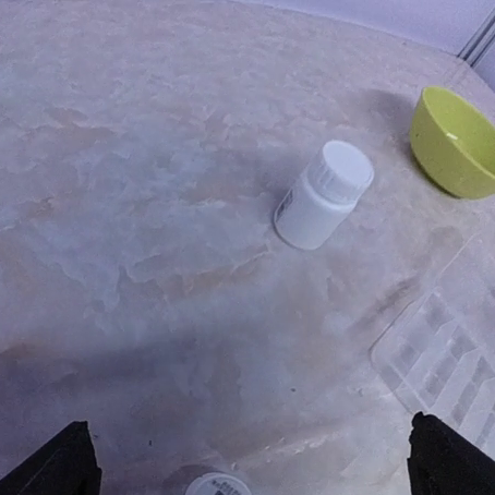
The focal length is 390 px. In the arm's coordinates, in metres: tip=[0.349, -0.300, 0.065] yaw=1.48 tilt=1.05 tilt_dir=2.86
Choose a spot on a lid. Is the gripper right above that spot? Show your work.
Lid: pixel (216, 493)
Spot straight below the gripper: (204, 454)
Gap right in the picture ≈ 0.002 m
Gap up in the picture ≈ -0.016 m
Picture right, in the arm's axes = (cos(yaw), sin(yaw)) = (cos(1.48), sin(1.48)) = (0.091, 0.996)
Picture up, in the arm's axes = (-sin(yaw), cos(yaw)) = (-0.996, 0.091)
Move = gap right * picture right + gap up * picture up = 0.002 * (0.091, 0.996) + (-0.016) * (-0.996, 0.091) = (0.016, 0.001) m
Goal = tip + move = (0.349, -0.300) + (0.016, 0.001) = (0.365, -0.299) m
Distance to move = sqrt(0.016^2 + 0.001^2) = 0.016 m
Lined up (within 0.02 m)? 0.016 < 0.02, so yes
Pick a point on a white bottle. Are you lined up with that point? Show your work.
White bottle: pixel (327, 190)
Spot straight below the gripper: (204, 454)
Gap right in the picture ≈ 0.044 m
Gap up in the picture ≈ 0.111 m
Picture right, in the arm's axes = (cos(yaw), sin(yaw)) = (cos(1.48), sin(1.48)) = (0.091, 0.996)
Picture up, in the arm's axes = (-sin(yaw), cos(yaw)) = (-0.996, 0.091)
Move = gap right * picture right + gap up * picture up = 0.044 * (0.091, 0.996) + 0.111 * (-0.996, 0.091) = (-0.107, 0.054) m
Goal = tip + move = (0.349, -0.300) + (-0.107, 0.054) = (0.242, -0.246) m
Distance to move = sqrt((-0.107)^2 + 0.054^2) = 0.120 m
Lined up (within 0.02 m)? 0.120 >= 0.02, so no
